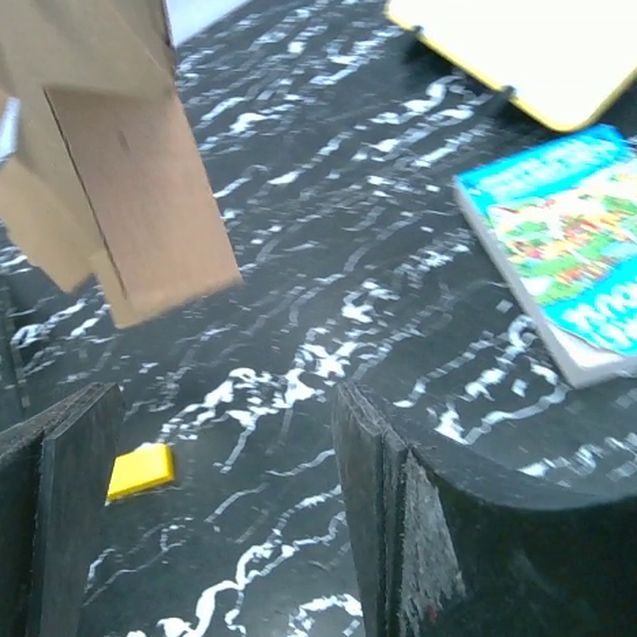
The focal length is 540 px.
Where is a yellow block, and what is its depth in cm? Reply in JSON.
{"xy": [143, 469], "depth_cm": 43.2}
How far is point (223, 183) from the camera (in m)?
0.602
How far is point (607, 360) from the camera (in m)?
0.339
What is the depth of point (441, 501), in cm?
7.1
